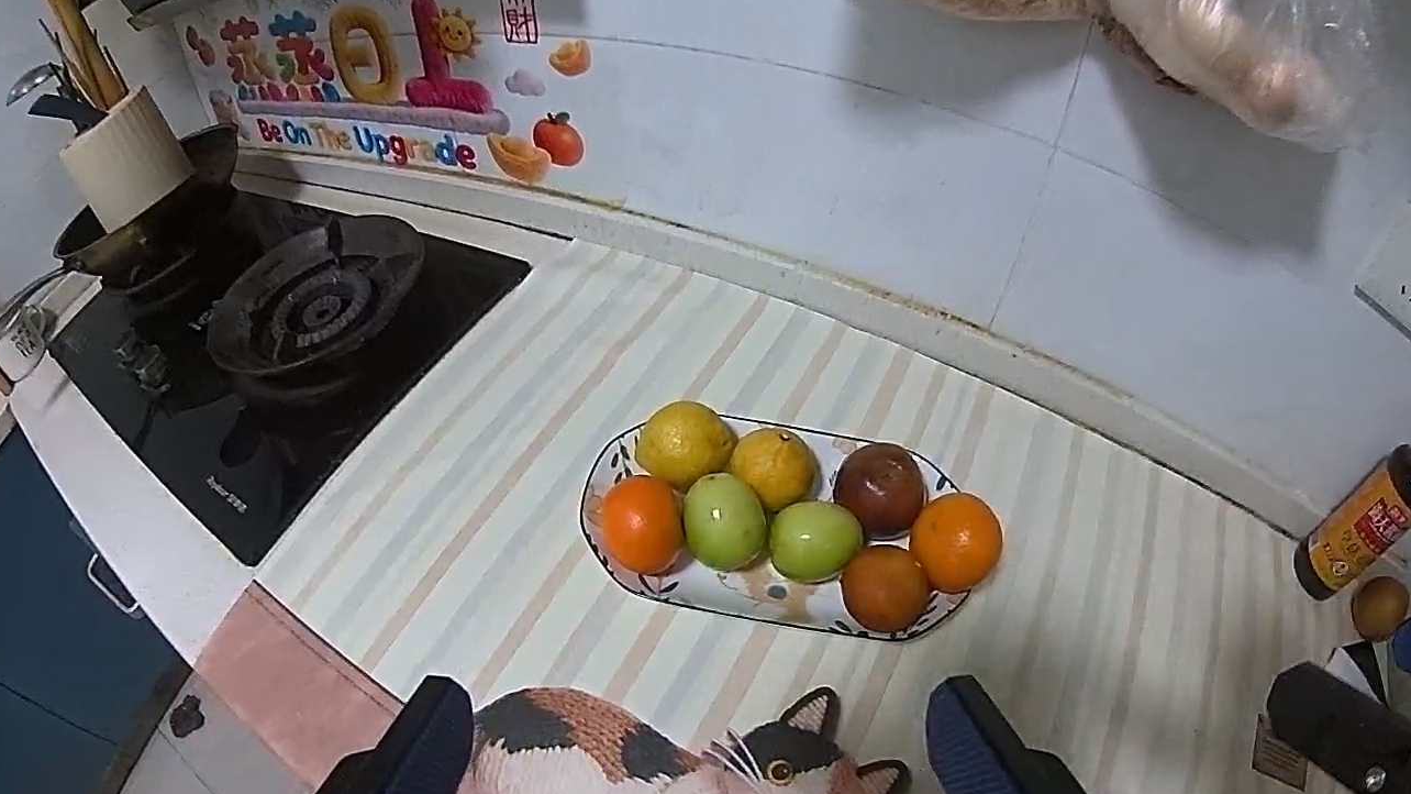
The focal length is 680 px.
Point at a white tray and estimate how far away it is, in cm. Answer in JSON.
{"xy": [755, 592], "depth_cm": 44.9}
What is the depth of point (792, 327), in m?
0.606
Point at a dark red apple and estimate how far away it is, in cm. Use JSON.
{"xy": [877, 482], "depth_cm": 43.5}
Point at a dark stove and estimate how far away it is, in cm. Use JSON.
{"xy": [242, 428], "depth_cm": 54.0}
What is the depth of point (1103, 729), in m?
0.395
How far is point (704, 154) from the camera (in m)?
0.544
